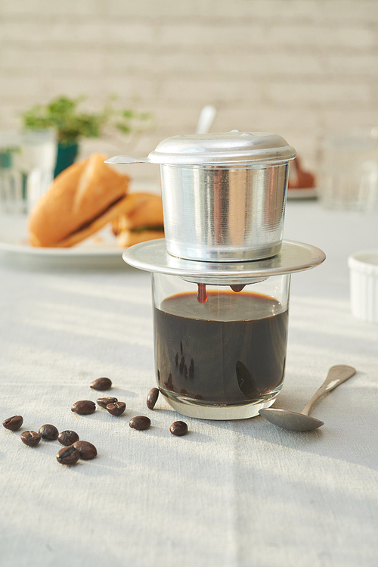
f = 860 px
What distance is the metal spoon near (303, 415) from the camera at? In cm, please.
Approx. 41.6 cm.

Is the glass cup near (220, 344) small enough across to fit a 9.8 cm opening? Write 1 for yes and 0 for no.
1

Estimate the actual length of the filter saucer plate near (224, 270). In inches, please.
Approx. 3.6 in.

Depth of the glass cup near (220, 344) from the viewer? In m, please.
Approx. 0.420 m.

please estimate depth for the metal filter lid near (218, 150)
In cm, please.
Approx. 38.9 cm.

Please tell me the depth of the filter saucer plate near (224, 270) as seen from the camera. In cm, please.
Approx. 39.1 cm.

